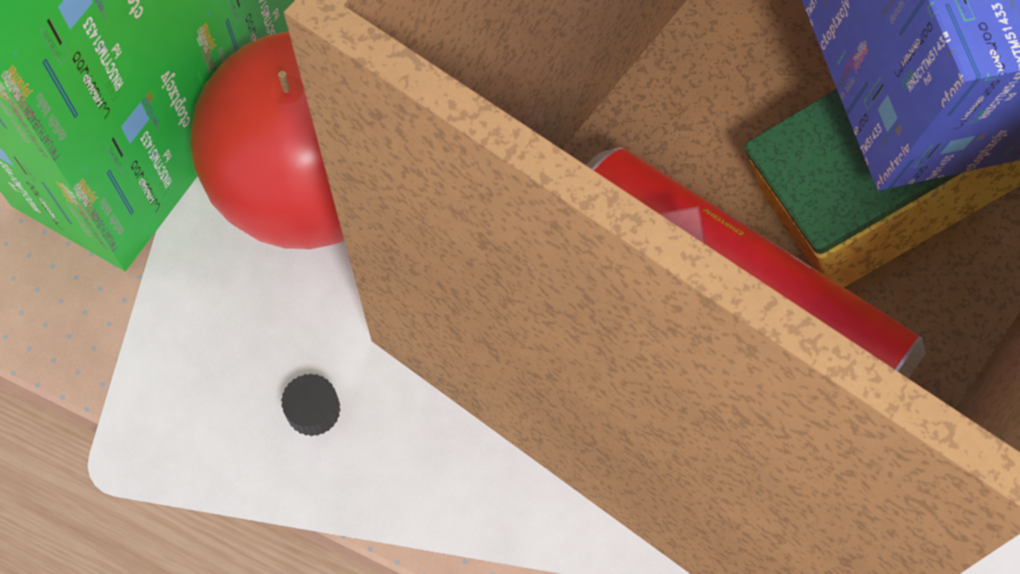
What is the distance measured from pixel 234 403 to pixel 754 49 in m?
0.254

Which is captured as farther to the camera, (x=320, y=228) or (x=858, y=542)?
(x=320, y=228)

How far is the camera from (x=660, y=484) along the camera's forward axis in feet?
1.417

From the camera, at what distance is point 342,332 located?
531mm

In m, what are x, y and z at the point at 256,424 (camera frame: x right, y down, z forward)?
(-0.094, 0.051, 0.517)

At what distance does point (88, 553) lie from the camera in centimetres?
145.2

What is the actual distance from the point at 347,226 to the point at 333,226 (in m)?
0.073

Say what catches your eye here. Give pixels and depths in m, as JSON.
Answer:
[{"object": "cap", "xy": [311, 404], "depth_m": 0.508}]

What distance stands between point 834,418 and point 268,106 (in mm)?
254

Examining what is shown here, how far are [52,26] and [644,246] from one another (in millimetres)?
214

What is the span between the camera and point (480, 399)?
19.38 inches

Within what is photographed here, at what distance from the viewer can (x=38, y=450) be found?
4.906 feet

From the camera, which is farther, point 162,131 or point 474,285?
point 162,131

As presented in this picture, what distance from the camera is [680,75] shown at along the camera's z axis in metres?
0.571

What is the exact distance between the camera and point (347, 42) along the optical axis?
32.4 cm

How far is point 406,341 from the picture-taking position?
1.627 ft

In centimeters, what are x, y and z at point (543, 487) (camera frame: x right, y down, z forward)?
(1.2, 7.3, 50.8)

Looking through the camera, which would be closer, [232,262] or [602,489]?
[602,489]
